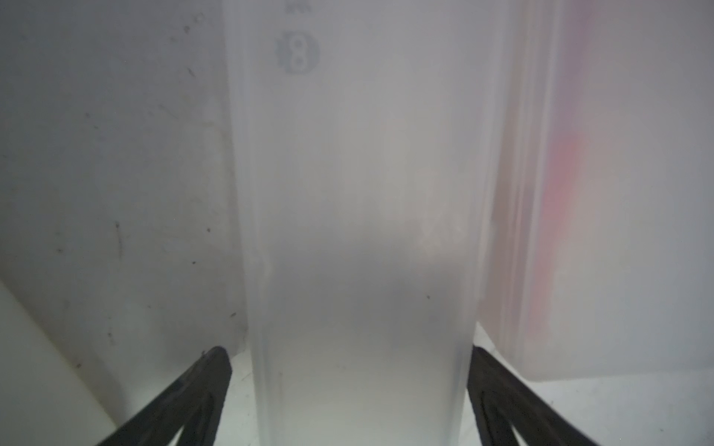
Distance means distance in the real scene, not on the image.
Measure the straight-line distance from pixel (637,155) to pixel (89,378). Answer in a sentence.
Answer: Measured in 3D, the distance from pixel (637,155) to pixel (89,378) is 22.3 cm.
how far away is pixel (59,22) from the camera in this shot
Answer in a sentence.
Answer: Pixel (59,22) lies at roughly 7.6 cm from the camera.
How much distance separates the camera from pixel (89,378)? Answer in a sentence.
Answer: Pixel (89,378) appears at a camera distance of 10.4 cm.
Tell me the distance between the camera and pixel (637,155). Answer in a sentence.
Answer: The z-distance from the camera to pixel (637,155) is 8.4 cm.
Need depth of pixel (128,69) from the camera. Answer in a sentence.
Answer: The depth at pixel (128,69) is 7.9 cm.
distance from camera to pixel (169,238)? Answer in a sentence.
Answer: Relative to the camera, pixel (169,238) sits at a depth of 9.2 cm.
Tell me if pixel (249,336) is farther away than pixel (364,49). (Y/N)
Answer: Y
